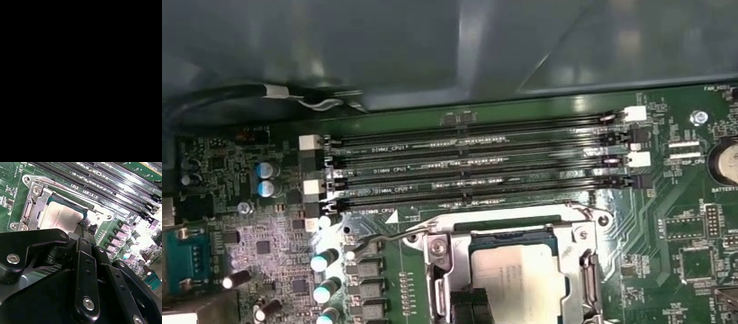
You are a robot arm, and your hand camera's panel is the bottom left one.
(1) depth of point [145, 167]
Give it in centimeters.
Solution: 12.0 centimeters.
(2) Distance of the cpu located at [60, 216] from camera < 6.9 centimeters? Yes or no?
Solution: No.
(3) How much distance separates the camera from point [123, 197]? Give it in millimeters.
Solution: 154 millimeters.
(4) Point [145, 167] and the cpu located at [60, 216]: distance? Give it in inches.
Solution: 3.5 inches.
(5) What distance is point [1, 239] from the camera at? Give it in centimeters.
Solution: 7.7 centimeters.
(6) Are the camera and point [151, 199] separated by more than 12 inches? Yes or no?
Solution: No.
